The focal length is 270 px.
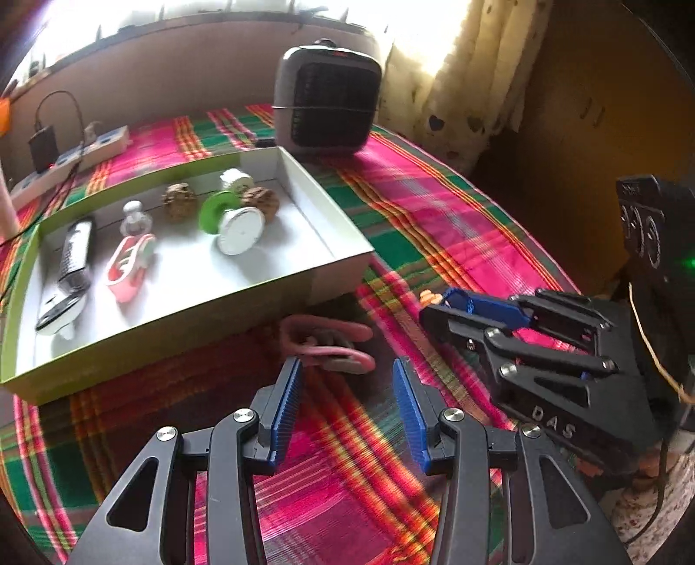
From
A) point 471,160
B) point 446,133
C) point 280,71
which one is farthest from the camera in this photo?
point 471,160

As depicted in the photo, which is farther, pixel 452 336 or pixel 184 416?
pixel 452 336

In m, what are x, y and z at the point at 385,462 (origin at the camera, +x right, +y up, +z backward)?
(0.019, -0.081, -0.112)

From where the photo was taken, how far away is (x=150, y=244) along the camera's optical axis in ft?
0.465

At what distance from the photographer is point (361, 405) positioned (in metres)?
0.128

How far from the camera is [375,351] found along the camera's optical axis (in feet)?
0.490

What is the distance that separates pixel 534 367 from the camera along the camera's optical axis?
0.305 feet

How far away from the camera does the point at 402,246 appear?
0.211 meters

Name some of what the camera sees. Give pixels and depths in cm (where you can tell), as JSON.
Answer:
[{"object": "grey heater", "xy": [328, 113], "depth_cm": 23.5}, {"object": "pink loop-shaped clip", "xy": [326, 343], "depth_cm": 13.5}, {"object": "green spool", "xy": [217, 213], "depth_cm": 15.6}, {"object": "power strip", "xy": [70, 157]}, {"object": "black remote", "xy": [76, 257]}, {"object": "green-rimmed white box", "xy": [339, 270], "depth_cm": 14.1}]

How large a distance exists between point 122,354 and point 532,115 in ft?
3.702

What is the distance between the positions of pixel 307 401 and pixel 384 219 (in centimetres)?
16.7

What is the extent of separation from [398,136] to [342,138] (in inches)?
8.34

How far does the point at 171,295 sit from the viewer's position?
0.451 feet

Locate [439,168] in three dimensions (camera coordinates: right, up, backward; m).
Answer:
(0.137, 0.188, -0.351)

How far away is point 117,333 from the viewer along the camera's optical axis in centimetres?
8.1

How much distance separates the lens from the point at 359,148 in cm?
28.7

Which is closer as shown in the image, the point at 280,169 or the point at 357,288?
the point at 357,288

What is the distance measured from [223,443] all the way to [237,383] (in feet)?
0.201
